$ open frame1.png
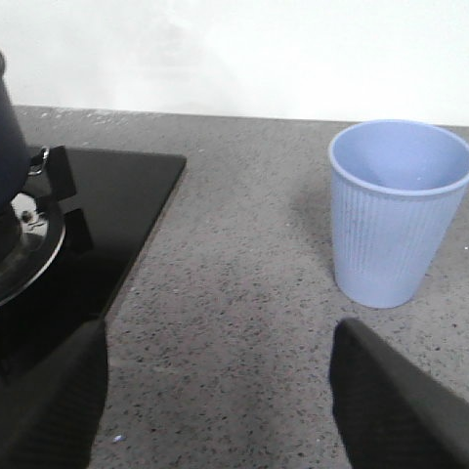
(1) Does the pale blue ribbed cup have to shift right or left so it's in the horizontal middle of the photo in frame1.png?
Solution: Left.
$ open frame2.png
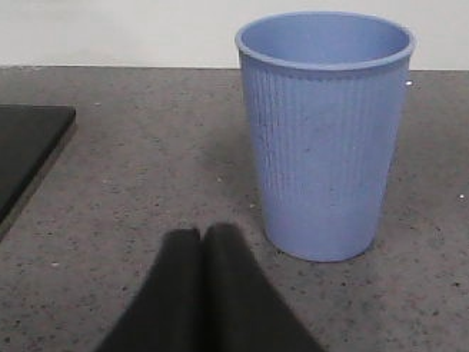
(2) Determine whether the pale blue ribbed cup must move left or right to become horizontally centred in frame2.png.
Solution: Left.
